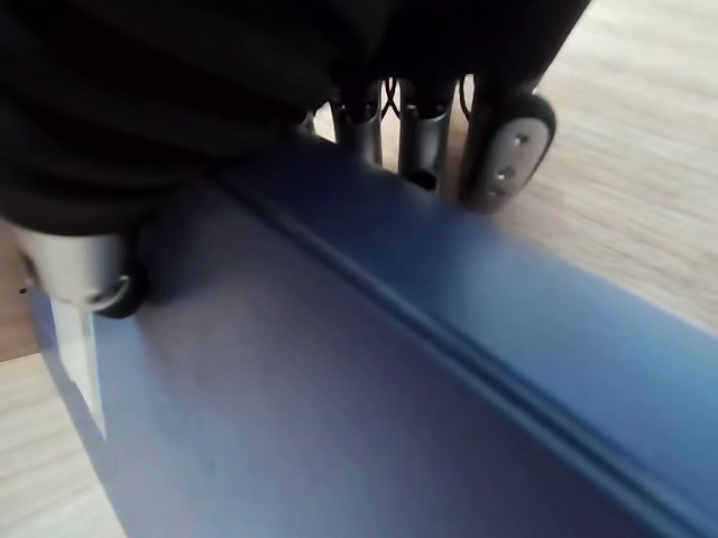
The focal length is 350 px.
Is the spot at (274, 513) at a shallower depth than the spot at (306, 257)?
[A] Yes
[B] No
B

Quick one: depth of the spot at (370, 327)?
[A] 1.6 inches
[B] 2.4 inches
B

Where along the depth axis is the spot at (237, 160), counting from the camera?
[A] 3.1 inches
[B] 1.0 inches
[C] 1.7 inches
A

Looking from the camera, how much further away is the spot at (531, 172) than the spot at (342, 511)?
0.8 inches.

